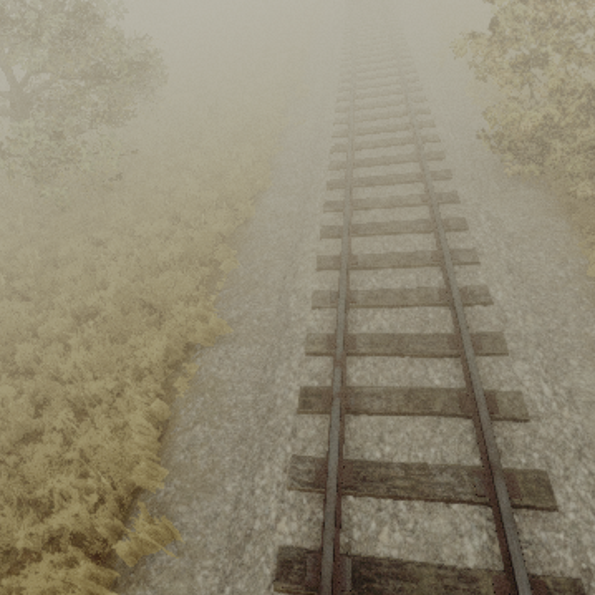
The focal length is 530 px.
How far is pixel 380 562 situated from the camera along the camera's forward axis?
5024mm

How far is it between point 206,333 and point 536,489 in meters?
4.66

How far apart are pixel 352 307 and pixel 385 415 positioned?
2.07 metres

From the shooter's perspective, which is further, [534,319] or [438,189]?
[438,189]

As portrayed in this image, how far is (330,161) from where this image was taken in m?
12.6

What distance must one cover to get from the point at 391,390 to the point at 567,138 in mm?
6199

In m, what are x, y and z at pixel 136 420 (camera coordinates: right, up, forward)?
(-2.21, -1.66, 7.02)

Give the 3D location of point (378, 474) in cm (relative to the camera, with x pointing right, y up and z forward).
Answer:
(79, -182, 575)

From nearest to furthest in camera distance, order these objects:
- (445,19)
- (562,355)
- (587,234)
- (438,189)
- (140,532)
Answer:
(140,532) < (562,355) < (587,234) < (438,189) < (445,19)

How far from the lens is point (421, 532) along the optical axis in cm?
528

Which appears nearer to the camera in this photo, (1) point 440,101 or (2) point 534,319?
(2) point 534,319

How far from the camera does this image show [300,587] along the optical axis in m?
4.88

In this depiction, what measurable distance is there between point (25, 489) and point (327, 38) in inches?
963

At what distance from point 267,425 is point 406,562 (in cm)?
216

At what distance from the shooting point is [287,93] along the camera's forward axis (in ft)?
62.9

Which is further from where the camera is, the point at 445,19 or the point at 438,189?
the point at 445,19

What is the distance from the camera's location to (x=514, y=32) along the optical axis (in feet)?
29.8

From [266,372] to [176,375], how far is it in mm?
1635

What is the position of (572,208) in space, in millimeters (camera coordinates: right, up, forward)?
(5164, 1755, 11075)

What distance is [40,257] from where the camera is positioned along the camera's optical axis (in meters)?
10.9

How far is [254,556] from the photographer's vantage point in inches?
205

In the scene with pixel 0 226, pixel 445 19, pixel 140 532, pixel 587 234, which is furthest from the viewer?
pixel 445 19
